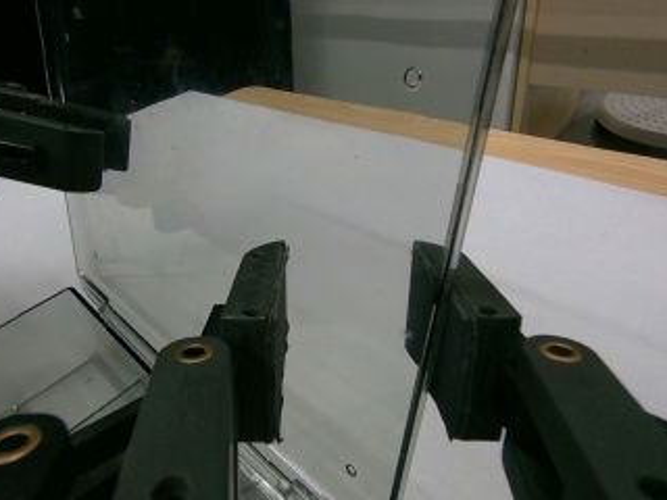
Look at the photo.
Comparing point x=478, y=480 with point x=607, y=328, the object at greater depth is point x=607, y=328.
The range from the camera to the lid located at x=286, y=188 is 0.10 meters.
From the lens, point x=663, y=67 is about 1.12 meters away.
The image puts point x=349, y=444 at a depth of 0.10 meters.
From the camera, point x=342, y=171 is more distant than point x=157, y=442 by 0.03 meters.
